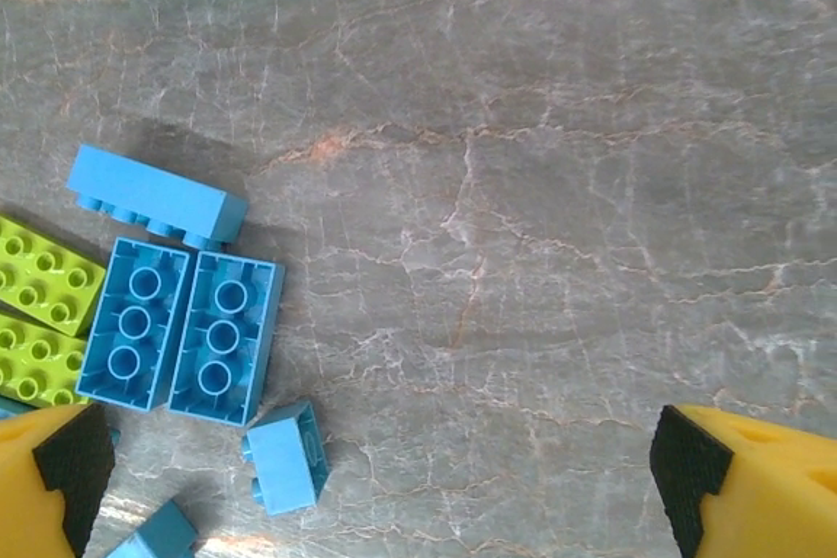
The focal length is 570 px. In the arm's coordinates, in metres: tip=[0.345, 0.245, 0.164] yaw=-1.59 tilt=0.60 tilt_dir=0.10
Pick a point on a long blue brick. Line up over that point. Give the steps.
Long blue brick: at (134, 339)
Where the gripper would land: (409, 348)
Gap right in the image ≈ -0.111 m
Gap up in the image ≈ 0.005 m
Image right, in the arm's axes = (cos(yaw), sin(yaw)) = (cos(-1.59), sin(-1.59)) = (-0.019, -1.000)
Image up, in the arm's axes = (-sin(yaw), cos(yaw)) = (1.000, -0.019)
Move = gap right × image right + gap up × image up = -0.111 × (-0.019, -1.000) + 0.005 × (1.000, -0.019) = (0.007, 0.111) m
Target = tip + move = (0.345, 0.245) + (0.007, 0.111) = (0.352, 0.356) m
Length of the move = √(0.007² + 0.111²) = 0.111 m
Lined up already (within 0.02 m)? 0.111 ≥ 0.02, so no
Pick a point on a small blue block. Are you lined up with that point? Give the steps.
Small blue block: at (141, 193)
Where the gripper would land: (409, 348)
Gap right in the image ≈ -0.103 m
Gap up in the image ≈ 0.062 m
Image right, in the arm's axes = (cos(yaw), sin(yaw)) = (cos(-1.59), sin(-1.59)) = (-0.019, -1.000)
Image up, in the arm's axes = (-sin(yaw), cos(yaw)) = (1.000, -0.019)
Move = gap right × image right + gap up × image up = -0.103 × (-0.019, -1.000) + 0.062 × (1.000, -0.019) = (0.064, 0.102) m
Target = tip + move = (0.345, 0.245) + (0.064, 0.102) = (0.409, 0.347) m
Length of the move = √(0.064² + 0.102²) = 0.120 m
Lined up (within 0.02 m)? 0.120 ≥ 0.02, so no
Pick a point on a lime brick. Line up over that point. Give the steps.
Lime brick: at (9, 262)
Where the gripper would land: (409, 348)
Gap right in the image ≈ -0.172 m
Gap up in the image ≈ 0.038 m
Image right, in the arm's axes = (cos(yaw), sin(yaw)) = (cos(-1.59), sin(-1.59)) = (-0.019, -1.000)
Image up, in the arm's axes = (-sin(yaw), cos(yaw)) = (1.000, -0.019)
Move = gap right × image right + gap up × image up = -0.172 × (-0.019, -1.000) + 0.038 × (1.000, -0.019) = (0.041, 0.171) m
Target = tip + move = (0.345, 0.245) + (0.041, 0.171) = (0.386, 0.416) m
Length of the move = √(0.041² + 0.171²) = 0.176 m
Lined up already (within 0.02 m)? 0.176 ≥ 0.02, so no
